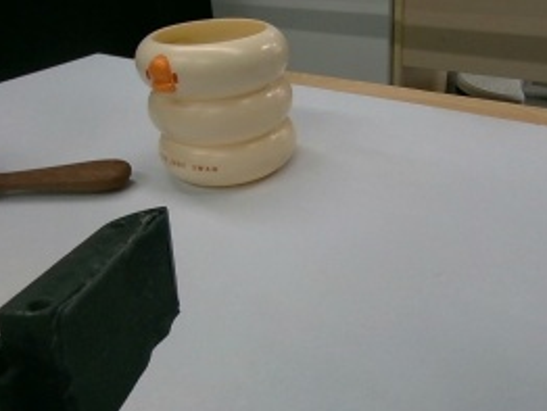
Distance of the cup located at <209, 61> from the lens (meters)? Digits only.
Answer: 0.271
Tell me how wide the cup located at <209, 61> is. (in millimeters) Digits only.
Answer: 95
